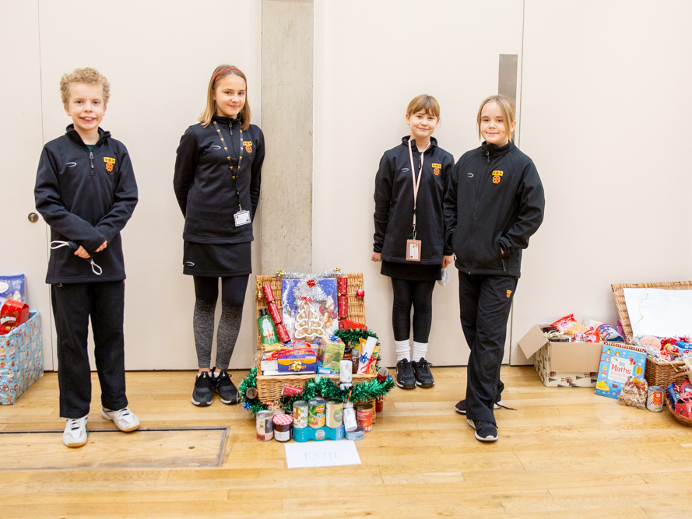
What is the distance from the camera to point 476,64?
3.17 m

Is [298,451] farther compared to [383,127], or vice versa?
[383,127]

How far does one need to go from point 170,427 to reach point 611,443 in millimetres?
1960

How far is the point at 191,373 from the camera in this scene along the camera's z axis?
3211 mm

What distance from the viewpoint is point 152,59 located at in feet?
9.72

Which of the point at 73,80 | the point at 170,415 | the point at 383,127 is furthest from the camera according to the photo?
the point at 383,127

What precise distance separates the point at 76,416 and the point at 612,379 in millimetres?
2639

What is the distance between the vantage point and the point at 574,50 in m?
3.23

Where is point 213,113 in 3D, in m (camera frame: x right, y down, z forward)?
(-0.64, -0.70, 2.67)

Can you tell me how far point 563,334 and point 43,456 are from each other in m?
2.65

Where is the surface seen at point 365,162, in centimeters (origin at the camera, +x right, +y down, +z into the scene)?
(11, -55, 318)

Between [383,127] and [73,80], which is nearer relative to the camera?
[73,80]

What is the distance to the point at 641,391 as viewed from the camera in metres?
2.88

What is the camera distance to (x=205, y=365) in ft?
9.39

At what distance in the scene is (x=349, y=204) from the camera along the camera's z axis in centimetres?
320

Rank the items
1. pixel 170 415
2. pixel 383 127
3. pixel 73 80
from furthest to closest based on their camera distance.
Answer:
pixel 383 127
pixel 170 415
pixel 73 80

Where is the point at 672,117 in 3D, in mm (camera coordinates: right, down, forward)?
(1937, -842, 3375)

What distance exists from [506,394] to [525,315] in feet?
1.92

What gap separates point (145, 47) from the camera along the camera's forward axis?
295 centimetres

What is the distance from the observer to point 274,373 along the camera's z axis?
257 centimetres

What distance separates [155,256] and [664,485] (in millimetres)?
2614

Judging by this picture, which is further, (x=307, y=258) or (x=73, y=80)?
(x=307, y=258)

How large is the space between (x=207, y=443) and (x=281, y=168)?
147cm
